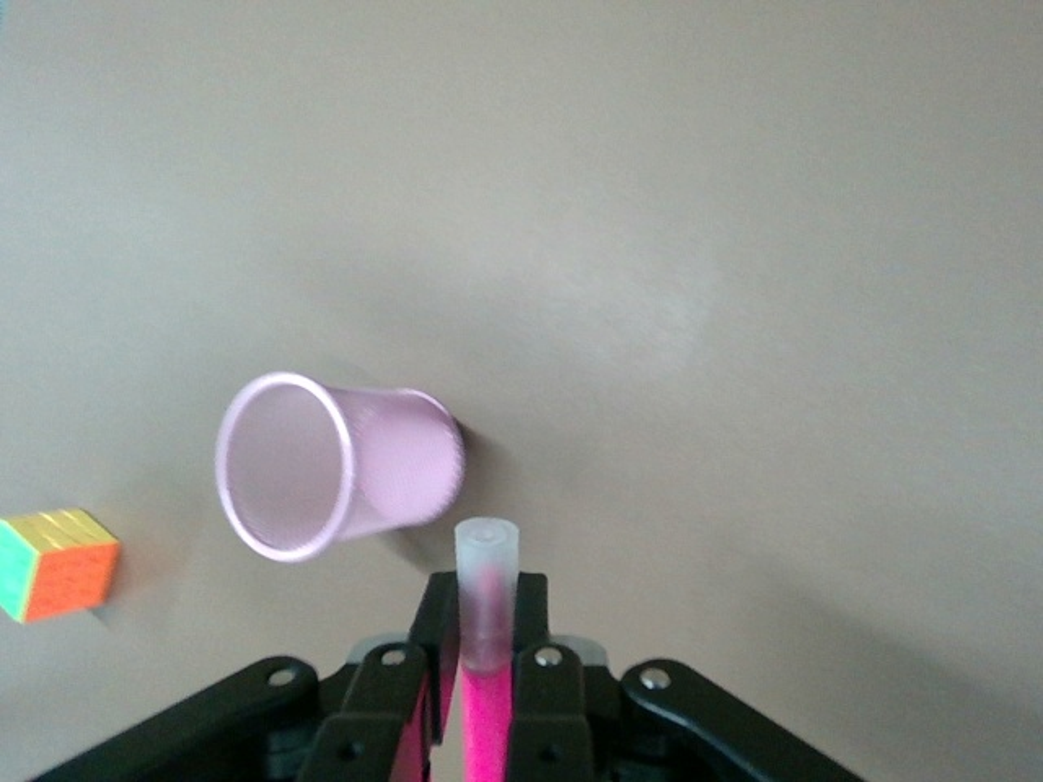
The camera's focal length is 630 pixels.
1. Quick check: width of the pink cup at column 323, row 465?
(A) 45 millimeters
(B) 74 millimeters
B
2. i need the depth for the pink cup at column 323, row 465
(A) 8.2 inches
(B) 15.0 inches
B
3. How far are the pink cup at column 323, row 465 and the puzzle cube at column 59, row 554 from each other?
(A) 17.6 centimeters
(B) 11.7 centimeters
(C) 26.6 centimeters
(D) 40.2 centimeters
C
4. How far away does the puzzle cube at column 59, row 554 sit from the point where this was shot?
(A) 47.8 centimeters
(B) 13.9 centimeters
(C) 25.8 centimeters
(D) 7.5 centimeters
A
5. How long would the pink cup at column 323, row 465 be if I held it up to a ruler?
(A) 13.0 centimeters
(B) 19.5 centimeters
A
